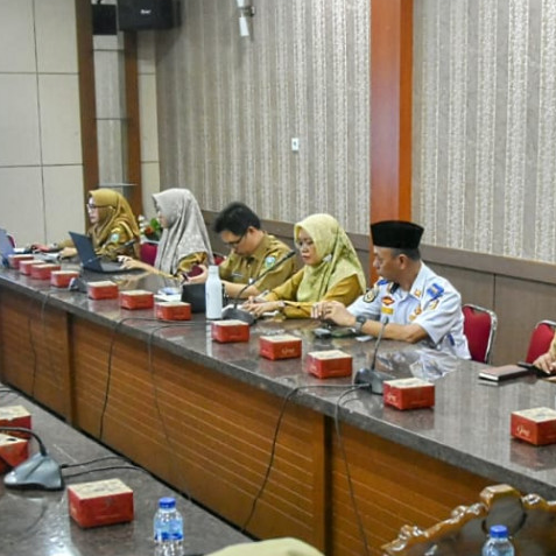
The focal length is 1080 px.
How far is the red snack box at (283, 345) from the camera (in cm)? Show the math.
Opposite edges: (258, 347), (302, 347)
True size ≈ 14.9 cm
Apparent size = 302 - 258 = 44 px
Distance from the camera = focal length × true size / apparent size = 1080 × 14.9 / 44 = 365.7 cm
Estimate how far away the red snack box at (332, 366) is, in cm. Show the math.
Opposite edges: (305, 364), (353, 364)
True size ≈ 14.7 cm
Apparent size = 353 - 305 = 48 px
Distance from the camera = focal length × true size / apparent size = 1080 × 14.7 / 48 = 330.8 cm
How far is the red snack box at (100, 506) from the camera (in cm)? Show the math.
Opposite edges: (67, 503), (134, 503)
True size ≈ 13.6 cm
Apparent size = 134 - 67 = 67 px
Distance from the camera = focal length × true size / apparent size = 1080 × 13.6 / 67 = 219.2 cm
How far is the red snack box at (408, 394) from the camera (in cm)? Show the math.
Opposite edges: (382, 395), (435, 395)
True size ≈ 14.6 cm
Apparent size = 435 - 382 = 53 px
Distance from the camera = focal length × true size / apparent size = 1080 × 14.6 / 53 = 297.5 cm
